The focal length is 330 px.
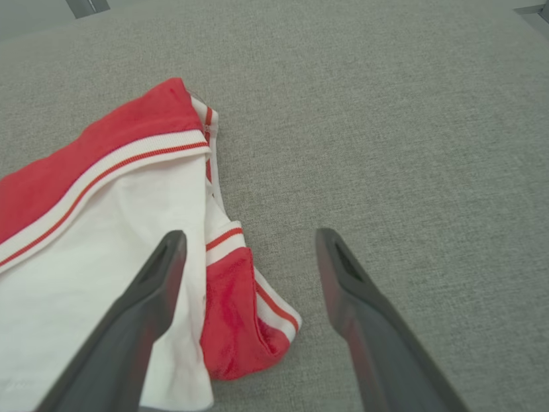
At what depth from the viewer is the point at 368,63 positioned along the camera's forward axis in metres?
0.244

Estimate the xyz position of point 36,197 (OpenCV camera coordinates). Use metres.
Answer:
(-0.133, -0.005, 0.167)

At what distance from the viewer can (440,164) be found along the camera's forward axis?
0.195 m

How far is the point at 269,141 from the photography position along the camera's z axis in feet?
0.683

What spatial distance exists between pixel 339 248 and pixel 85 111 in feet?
0.760

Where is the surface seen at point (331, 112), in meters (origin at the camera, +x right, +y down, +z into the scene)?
(0.036, -0.061, 0.219)

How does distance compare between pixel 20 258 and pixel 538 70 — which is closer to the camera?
pixel 20 258

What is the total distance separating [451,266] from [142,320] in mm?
149

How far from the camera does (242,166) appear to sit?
0.199 meters

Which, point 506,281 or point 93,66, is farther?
point 93,66

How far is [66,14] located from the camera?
1.984ft

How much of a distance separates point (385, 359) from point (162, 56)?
281mm

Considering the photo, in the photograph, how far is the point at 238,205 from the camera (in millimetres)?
186

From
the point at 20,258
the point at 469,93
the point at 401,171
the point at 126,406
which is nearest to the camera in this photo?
the point at 126,406

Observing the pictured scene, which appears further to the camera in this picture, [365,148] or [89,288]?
[365,148]

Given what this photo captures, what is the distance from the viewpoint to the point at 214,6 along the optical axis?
1.029 ft

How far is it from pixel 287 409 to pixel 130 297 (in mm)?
103

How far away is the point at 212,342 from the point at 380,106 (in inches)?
6.92

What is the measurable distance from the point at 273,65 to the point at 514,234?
18.7 cm

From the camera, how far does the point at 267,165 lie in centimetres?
19.9

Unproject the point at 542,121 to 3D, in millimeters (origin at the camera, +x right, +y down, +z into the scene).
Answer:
(161, -51, 210)

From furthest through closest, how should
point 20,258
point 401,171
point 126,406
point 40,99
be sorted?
point 40,99 → point 401,171 → point 20,258 → point 126,406

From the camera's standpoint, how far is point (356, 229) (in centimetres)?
17.6
